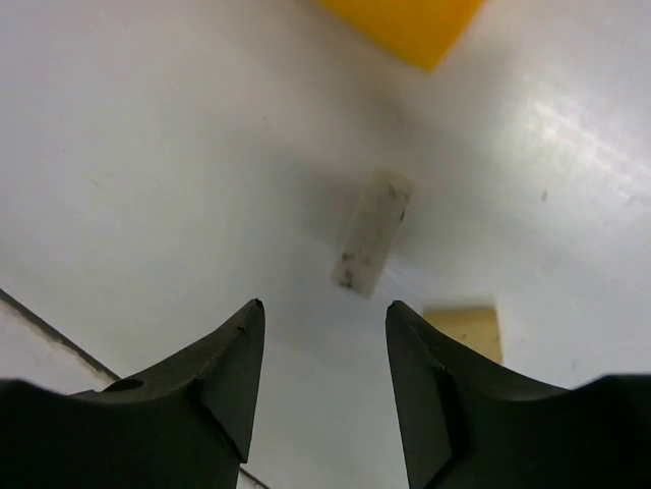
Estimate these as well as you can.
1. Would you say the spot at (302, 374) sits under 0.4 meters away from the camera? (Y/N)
Y
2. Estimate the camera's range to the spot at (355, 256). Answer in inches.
Depth: 6.9 inches.
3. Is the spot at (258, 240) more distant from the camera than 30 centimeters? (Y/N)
N
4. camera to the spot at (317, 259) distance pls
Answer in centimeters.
19.0 centimeters, roughly.
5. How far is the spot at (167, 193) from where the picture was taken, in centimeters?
20.2 centimeters.
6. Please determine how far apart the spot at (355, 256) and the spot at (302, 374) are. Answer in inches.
3.2 inches
